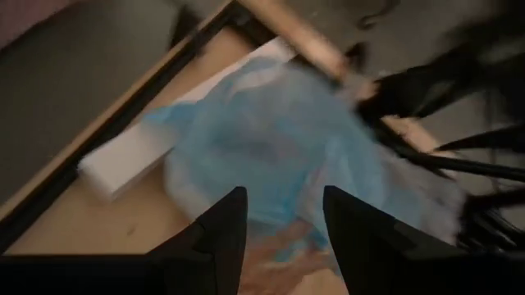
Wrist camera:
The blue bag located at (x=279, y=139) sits 0.22m from the gripper's fingertips.
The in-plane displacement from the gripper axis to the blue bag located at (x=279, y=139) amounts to 0.01m right and 0.05m down.
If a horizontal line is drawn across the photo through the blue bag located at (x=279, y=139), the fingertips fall below it.
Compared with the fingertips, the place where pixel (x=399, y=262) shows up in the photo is lower.
